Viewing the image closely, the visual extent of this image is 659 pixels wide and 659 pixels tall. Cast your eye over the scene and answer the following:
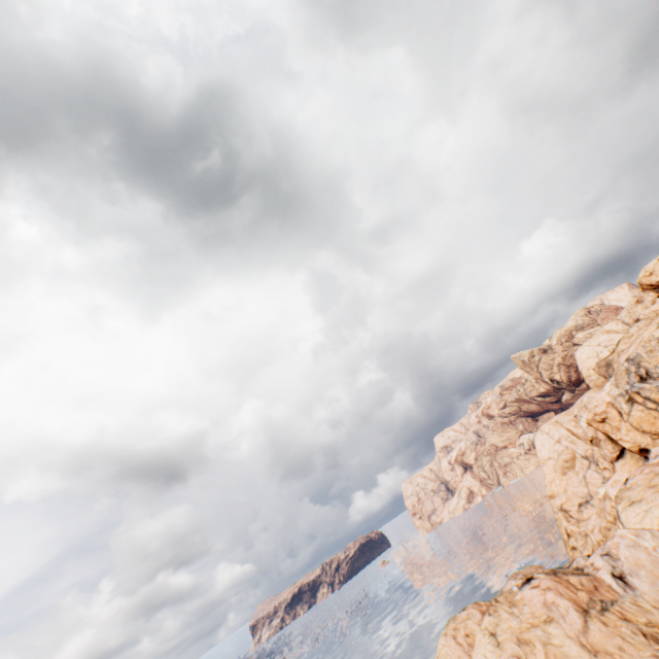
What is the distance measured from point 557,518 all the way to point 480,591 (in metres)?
23.9

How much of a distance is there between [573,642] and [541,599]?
2526mm

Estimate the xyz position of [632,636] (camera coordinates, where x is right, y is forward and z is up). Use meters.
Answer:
(16.00, 17.39, -16.22)

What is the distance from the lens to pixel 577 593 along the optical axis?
19.8 meters

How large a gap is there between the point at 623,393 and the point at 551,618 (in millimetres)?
40965

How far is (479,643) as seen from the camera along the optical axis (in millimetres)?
20344

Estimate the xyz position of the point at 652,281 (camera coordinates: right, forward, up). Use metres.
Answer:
(58.66, 59.88, 8.70)

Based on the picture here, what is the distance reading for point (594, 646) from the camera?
1730cm

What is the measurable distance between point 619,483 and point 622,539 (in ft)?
116

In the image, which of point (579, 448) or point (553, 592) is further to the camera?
point (579, 448)

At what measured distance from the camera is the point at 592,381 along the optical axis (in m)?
64.7

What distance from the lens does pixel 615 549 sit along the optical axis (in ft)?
73.0

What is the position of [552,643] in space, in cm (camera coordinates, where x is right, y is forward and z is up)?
(1215, 1795, -1708)

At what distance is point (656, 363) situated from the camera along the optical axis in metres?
43.5

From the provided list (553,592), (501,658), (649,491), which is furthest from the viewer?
(649,491)

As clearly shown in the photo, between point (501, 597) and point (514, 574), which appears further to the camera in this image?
point (514, 574)

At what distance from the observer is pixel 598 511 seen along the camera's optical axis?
52312 millimetres

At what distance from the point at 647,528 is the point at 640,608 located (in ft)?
23.8

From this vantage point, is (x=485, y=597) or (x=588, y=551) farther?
(x=485, y=597)

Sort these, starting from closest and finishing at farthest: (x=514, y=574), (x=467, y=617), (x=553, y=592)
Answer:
(x=553, y=592)
(x=467, y=617)
(x=514, y=574)

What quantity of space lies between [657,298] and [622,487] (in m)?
47.2

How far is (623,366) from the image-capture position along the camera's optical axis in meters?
47.1

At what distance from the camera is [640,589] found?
64.1 ft
